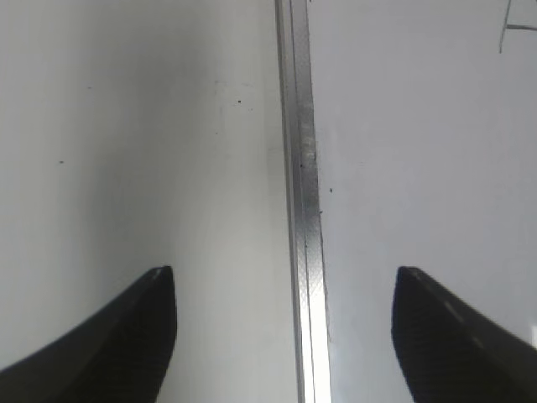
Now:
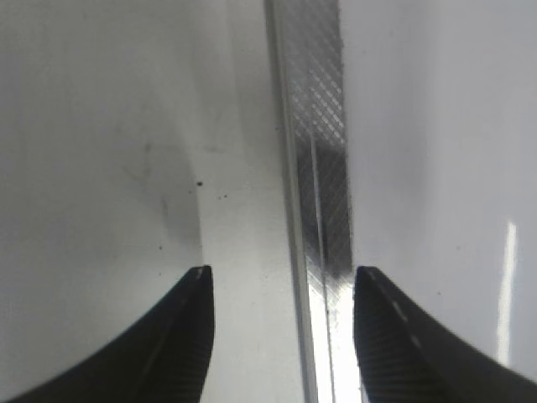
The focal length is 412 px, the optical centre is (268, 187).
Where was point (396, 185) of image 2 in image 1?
[334, 109]
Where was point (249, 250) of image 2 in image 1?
[257, 141]
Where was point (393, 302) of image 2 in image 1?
on the gripper
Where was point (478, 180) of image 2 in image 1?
[378, 110]
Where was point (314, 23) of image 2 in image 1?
[293, 30]
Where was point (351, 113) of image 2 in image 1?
[311, 71]
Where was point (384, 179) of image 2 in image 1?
[328, 105]
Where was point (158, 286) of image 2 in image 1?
[208, 156]
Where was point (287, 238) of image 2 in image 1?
[278, 137]
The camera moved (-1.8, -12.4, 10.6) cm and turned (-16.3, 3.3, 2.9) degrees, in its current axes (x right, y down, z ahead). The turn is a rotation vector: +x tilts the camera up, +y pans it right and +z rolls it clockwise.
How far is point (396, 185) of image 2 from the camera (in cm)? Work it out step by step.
Same point in image 1: (334, 109)
Lens distortion: small
Without the rotation = (334, 109) rotated by (16.3, -3.3, -2.9) degrees = (308, -25)
Parallax in y = -25 - 185 = -210 px
Pixels from centre = -25 - 187 = -212 px
Depth = (focal length * move down - pixels from centre * move ahead) / parallax = (412 * (-12.4) - (-212) * 10.6) / (-210) = (-5108.8 - (-2247.2)) / (-210) = -2861.6 / (-210) = 13.6 cm
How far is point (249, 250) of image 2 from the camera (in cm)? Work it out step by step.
Same point in image 1: (257, 141)
Lens distortion: small
Without the rotation = (257, 141) rotated by (16.3, -3.3, -2.9) degrees = (226, 16)
Parallax in y = 16 - 250 = -234 px
Pixels from centre = 16 - 187 = -171 px
Depth = (focal length * move down - pixels from centre * move ahead) / parallax = (412 * (-12.4) - (-171) * 10.6) / (-234) = (-5108.8 - (-1812.6)) / (-234) = -3296.2 / (-234) = 14.1 cm
